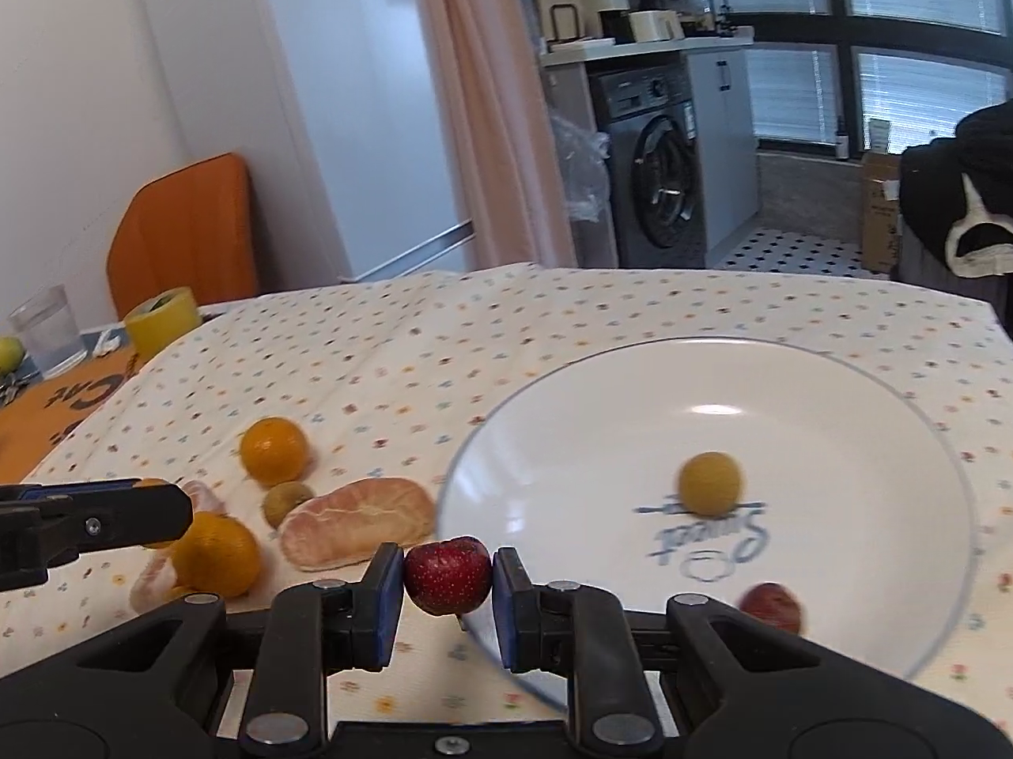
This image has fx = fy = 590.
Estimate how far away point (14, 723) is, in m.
0.046
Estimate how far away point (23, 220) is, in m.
0.999
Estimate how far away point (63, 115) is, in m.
0.988
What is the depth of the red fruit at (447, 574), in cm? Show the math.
Actual span ≈ 1.7 cm
Opposite edges: (445, 541), (450, 614)
Apparent span = sqrt((450 - 445)^2 + (614 - 541)^2) = 73 px
Distance from the camera = focal length * actual span / apparent span = 590 * 1.7 / 73 = 13.7 cm
